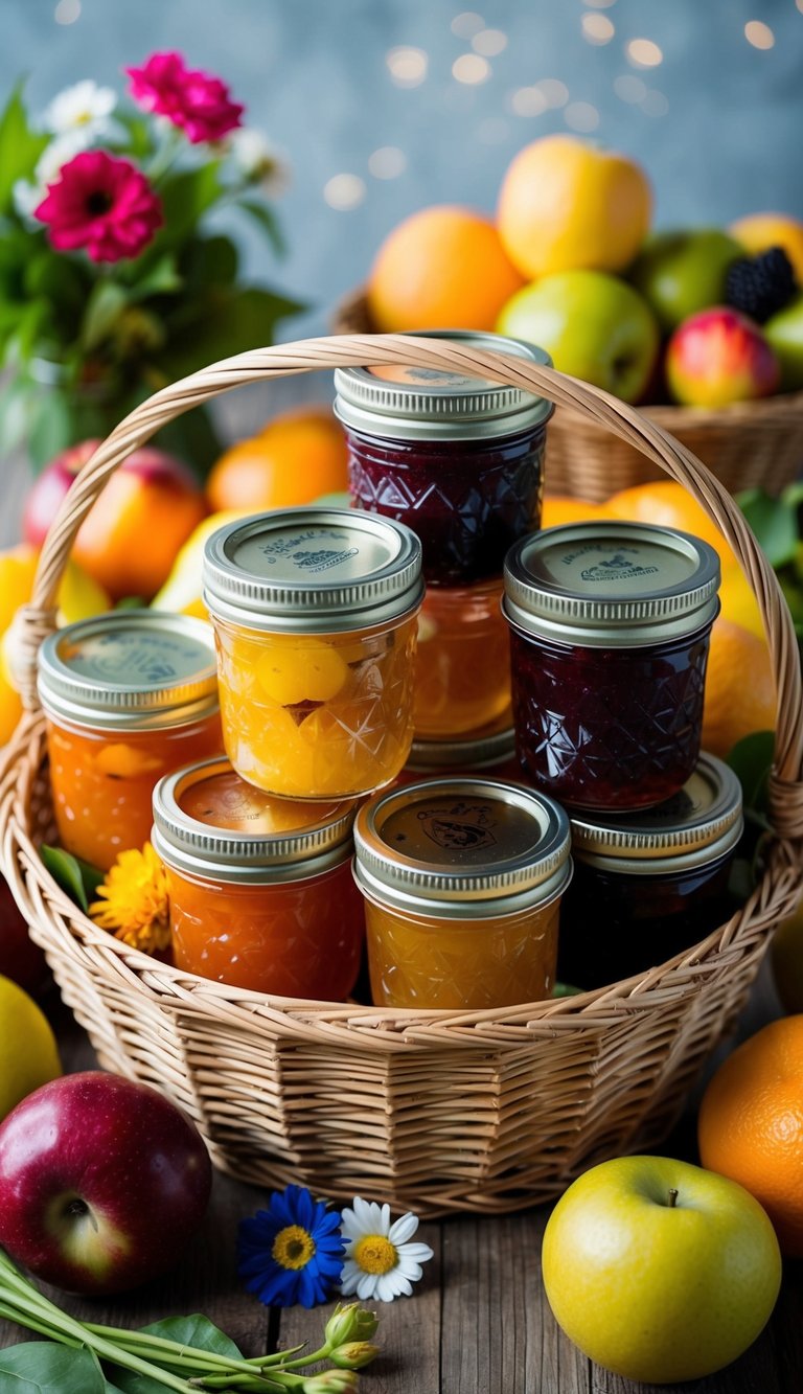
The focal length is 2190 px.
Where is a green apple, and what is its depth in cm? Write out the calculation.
Position in the image: (659, 1269)
Edge pixels: (547, 1225), (770, 1310)
Size in the image = √((770 - 547)² + (1310 - 1225)²) = 239 px
Real size ≈ 7.3 cm
Distance = focal length · real size / size in the image = 2190 · 7.3 / 239 = 66.9 cm
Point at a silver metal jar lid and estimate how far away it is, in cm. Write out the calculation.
Position in the image: (441, 396)
Edge pixels: (335, 402), (550, 402)
Size in the image = 550 - 335 = 215 px
Real size ≈ 7.2 cm
Distance = focal length · real size / size in the image = 2190 · 7.2 / 215 = 73.3 cm
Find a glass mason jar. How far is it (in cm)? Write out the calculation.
Position in the image: (610, 660)
Edge pixels: (604, 807), (615, 520)
Size in the image = √((615 - 604)² + (807 - 520)²) = 287 px
Real size ≈ 9.5 cm
Distance = focal length · real size / size in the image = 2190 · 9.5 / 287 = 72.5 cm
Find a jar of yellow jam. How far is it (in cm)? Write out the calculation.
Position in the image: (316, 647)
Edge pixels: (310, 507), (321, 798)
Size in the image = √((321 - 310)² + (798 - 507)²) = 291 px
Real size ≈ 9.5 cm
Distance = focal length · real size / size in the image = 2190 · 9.5 / 291 = 71.5 cm
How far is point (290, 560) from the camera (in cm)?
73.9
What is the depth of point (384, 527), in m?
0.74
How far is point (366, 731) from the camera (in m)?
0.72
